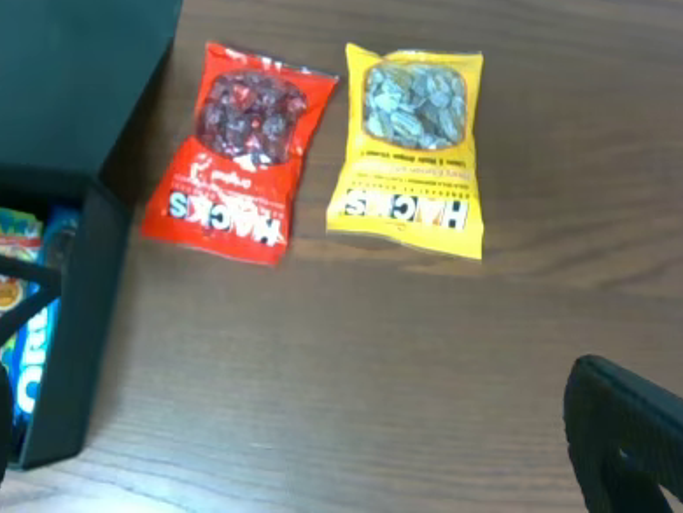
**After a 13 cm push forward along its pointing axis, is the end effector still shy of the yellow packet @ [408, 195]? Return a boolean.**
true

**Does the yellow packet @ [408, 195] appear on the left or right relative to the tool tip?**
right

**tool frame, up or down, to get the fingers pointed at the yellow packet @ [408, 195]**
down

